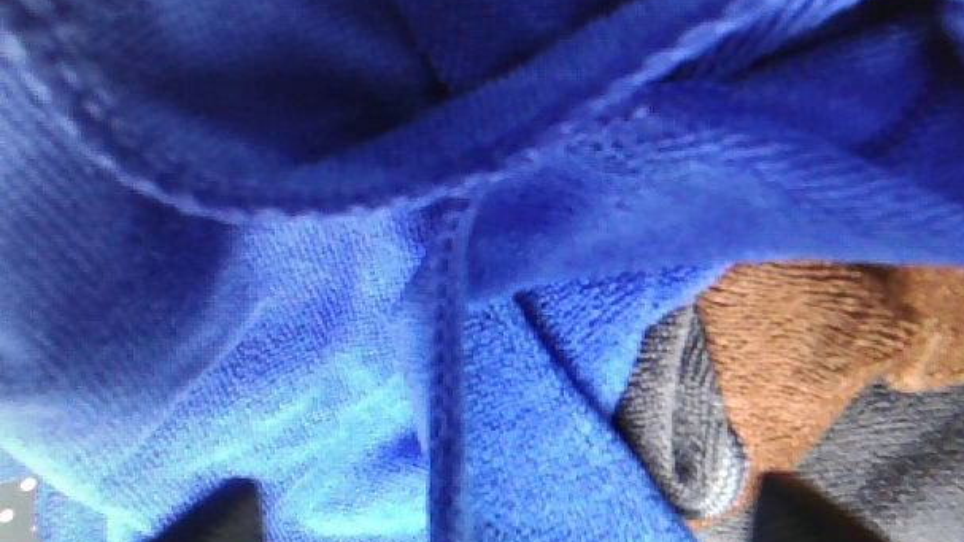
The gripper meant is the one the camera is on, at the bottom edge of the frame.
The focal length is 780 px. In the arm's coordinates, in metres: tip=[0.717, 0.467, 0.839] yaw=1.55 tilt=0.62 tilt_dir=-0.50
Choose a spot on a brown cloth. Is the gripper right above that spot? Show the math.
Brown cloth: at (858, 337)
Spot straight below the gripper: (504, 532)
Offset right in the image ≈ 0.046 m
Offset up in the image ≈ 0.012 m
Image right, in the arm's axes = (cos(yaw), sin(yaw)) = (cos(1.55), sin(1.55)) = (0.021, 1.000)
Image up, in the arm's axes = (-sin(yaw), cos(yaw)) = (-1.000, 0.021)
Move = offset right * image right + offset up * image up = 0.046 * (0.021, 1.000) + 0.012 * (-1.000, 0.021) = (-0.011, 0.046) m
Goal = tip + move = (0.717, 0.467) + (-0.011, 0.046) = (0.706, 0.513) m
Distance to move = sqrt((-0.011)^2 + 0.046^2) = 0.047 m
Lined up (within 0.02 m)? 0.047 >= 0.02, so no
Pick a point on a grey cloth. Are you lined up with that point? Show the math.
Grey cloth: at (683, 407)
Spot straight below the gripper: (504, 532)
Offset right in the image ≈ 0.023 m
Offset up in the image ≈ -0.015 m (as if seen from straight overhead; perspective puts the point's pixel above the landing spot)
Image right, in the arm's axes = (cos(yaw), sin(yaw)) = (cos(1.55), sin(1.55)) = (0.021, 1.000)
Image up, in the arm's axes = (-sin(yaw), cos(yaw)) = (-1.000, 0.021)
Move = offset right * image right + offset up * image up = 0.023 * (0.021, 1.000) + (-0.015) * (-1.000, 0.021) = (0.015, 0.023) m
Goal = tip + move = (0.717, 0.467) + (0.015, 0.023) = (0.732, 0.490) m
Distance to move = sqrt(0.015^2 + 0.023^2) = 0.027 m
Lined up (within 0.02 m)? 0.027 >= 0.02, so no
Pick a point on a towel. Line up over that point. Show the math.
Towel: at (318, 379)
Spot straight below the gripper: (504, 532)
Offset right in the image ≈ -0.048 m
Offset up in the image ≈ -0.018 m (as if seen from straight overhead; perspective puts the point's pixel above the landing spot)
Image right, in the arm's axes = (cos(yaw), sin(yaw)) = (cos(1.55), sin(1.55)) = (0.021, 1.000)
Image up, in the arm's axes = (-sin(yaw), cos(yaw)) = (-1.000, 0.021)
Move = offset right * image right + offset up * image up = -0.048 * (0.021, 1.000) + (-0.018) * (-1.000, 0.021) = (0.017, -0.048) m
Goal = tip + move = (0.717, 0.467) + (0.017, -0.048) = (0.734, 0.419) m
Distance to move = sqrt(0.017^2 + (-0.048)^2) = 0.051 m
Lined up before moving (within 0.02 m)? 0.051 >= 0.02, so no
